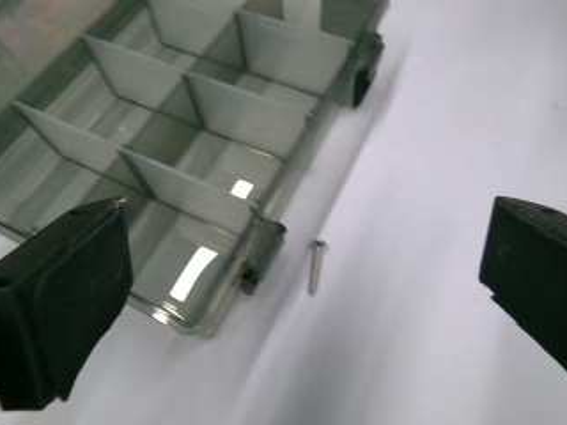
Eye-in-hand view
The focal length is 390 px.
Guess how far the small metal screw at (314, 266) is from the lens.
Approximately 174 mm.
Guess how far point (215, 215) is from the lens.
Approximately 171 mm.
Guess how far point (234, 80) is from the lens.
Approximately 220 mm.
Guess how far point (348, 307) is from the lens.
Approximately 166 mm.
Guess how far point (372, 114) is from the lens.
Approximately 215 mm.
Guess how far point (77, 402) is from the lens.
Approximately 152 mm.
